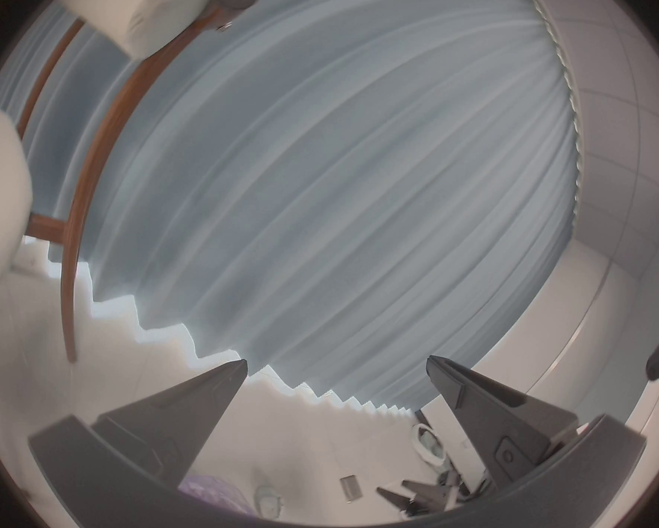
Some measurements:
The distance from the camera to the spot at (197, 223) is 37.1cm.
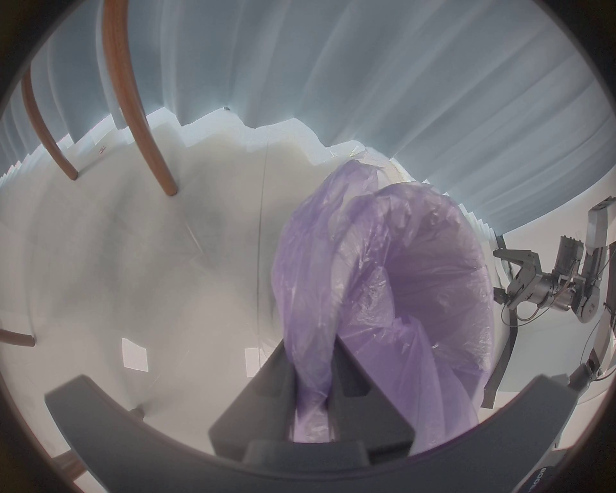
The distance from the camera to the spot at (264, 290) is 28.1cm.
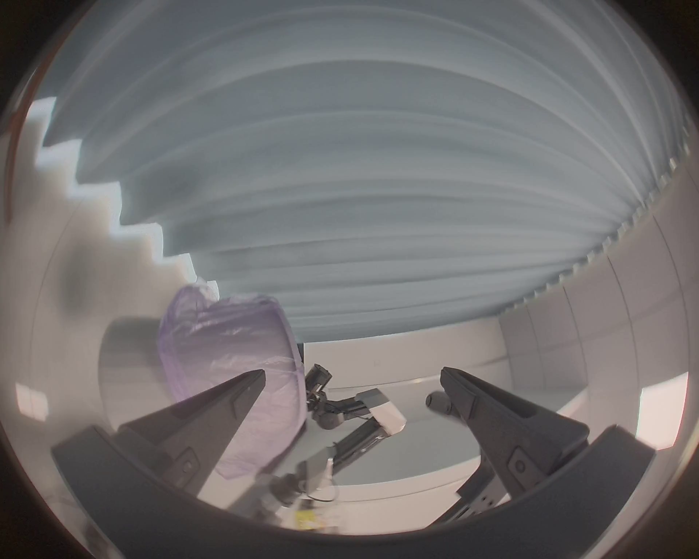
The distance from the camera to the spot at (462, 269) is 83.3cm.
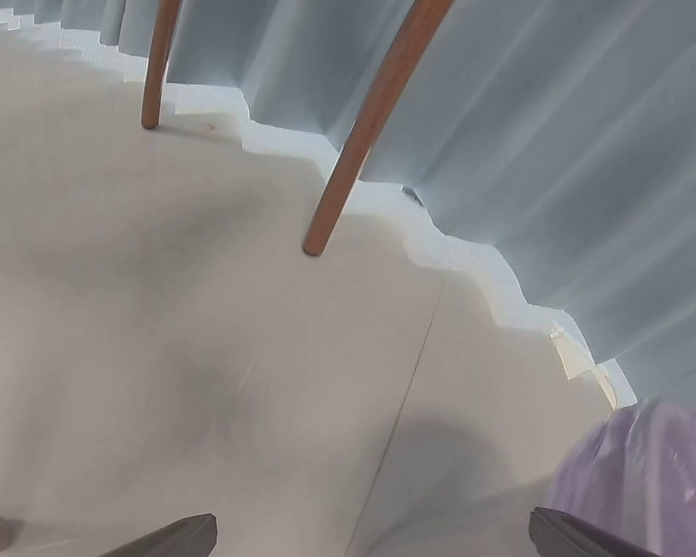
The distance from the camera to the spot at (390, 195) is 63.6cm.
